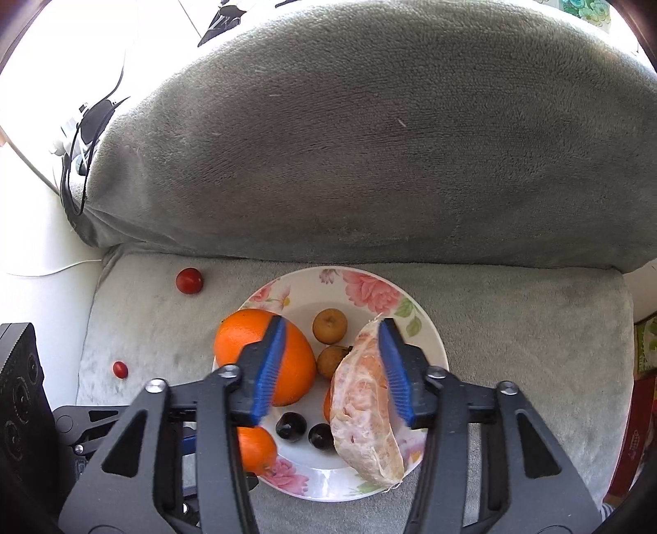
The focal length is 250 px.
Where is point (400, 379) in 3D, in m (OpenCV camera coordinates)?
(0.025, 0.042, 0.080)

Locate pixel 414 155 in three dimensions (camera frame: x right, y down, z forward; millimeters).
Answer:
(39, -49, 108)

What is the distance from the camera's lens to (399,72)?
0.072 metres

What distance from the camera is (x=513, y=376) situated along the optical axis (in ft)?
0.450

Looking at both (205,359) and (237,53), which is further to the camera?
(205,359)

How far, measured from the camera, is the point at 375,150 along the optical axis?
111 mm

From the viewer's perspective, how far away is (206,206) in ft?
0.532

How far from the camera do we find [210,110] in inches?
3.81

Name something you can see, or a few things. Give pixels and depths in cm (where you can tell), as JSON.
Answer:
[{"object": "grey back cushion", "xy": [370, 144], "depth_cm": 10.8}, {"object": "floral white plate", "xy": [427, 349]}, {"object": "peeled pomelo segment", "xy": [361, 415], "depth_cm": 11.0}]

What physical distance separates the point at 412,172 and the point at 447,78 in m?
0.055

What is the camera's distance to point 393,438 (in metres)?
0.117

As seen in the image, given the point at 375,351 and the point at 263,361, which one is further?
the point at 375,351

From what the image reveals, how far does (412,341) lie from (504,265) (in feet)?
0.350

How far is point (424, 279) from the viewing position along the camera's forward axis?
0.197 metres

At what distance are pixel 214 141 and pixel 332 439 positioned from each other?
0.647 ft

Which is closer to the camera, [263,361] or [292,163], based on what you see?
[263,361]

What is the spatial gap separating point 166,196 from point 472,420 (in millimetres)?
208

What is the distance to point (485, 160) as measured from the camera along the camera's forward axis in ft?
0.316
